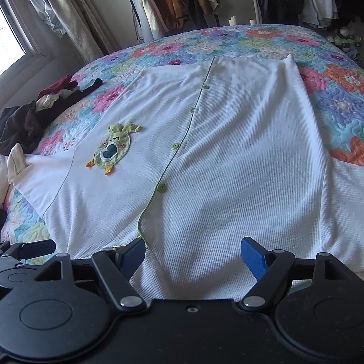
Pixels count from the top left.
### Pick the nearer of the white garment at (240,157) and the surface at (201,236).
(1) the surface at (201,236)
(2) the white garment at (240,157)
(1)

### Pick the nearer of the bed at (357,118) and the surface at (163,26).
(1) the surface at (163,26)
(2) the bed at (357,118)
(2)

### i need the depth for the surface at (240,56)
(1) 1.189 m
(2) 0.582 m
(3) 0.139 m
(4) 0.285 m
(2)

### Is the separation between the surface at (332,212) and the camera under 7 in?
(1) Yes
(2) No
(2)

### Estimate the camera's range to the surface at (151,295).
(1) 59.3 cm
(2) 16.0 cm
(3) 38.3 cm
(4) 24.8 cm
(4)

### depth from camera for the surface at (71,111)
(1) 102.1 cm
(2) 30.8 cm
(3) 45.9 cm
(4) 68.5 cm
(4)

